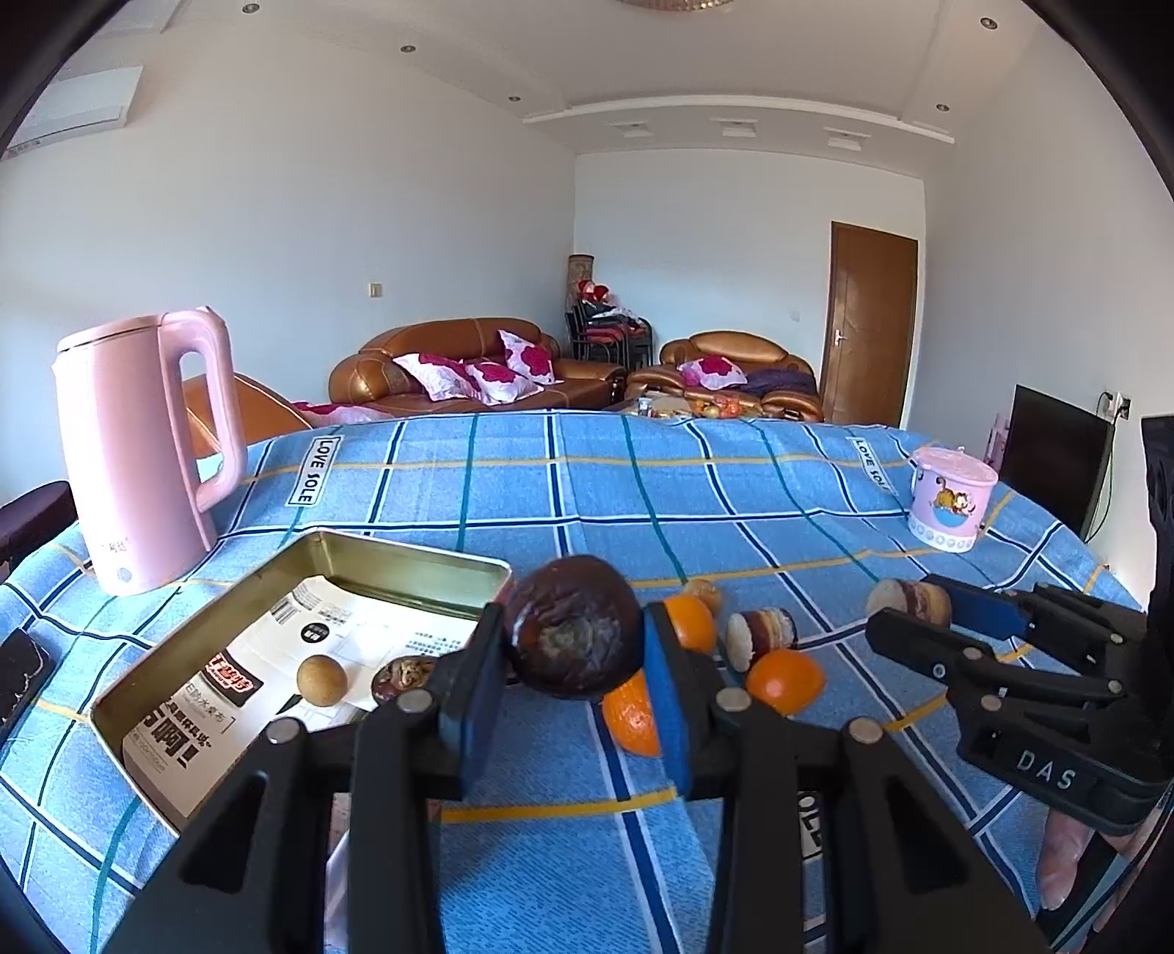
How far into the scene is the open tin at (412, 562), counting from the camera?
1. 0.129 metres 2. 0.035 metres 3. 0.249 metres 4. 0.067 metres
3. 0.249 metres
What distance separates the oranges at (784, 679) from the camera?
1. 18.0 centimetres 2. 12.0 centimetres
1. 18.0 centimetres
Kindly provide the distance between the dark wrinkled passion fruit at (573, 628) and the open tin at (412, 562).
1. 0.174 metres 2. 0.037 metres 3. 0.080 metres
1. 0.174 metres
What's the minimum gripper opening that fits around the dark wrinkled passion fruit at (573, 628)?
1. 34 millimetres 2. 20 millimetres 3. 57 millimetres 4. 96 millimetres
1. 34 millimetres
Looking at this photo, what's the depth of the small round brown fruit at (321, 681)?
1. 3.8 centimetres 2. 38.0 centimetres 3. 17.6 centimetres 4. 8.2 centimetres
3. 17.6 centimetres
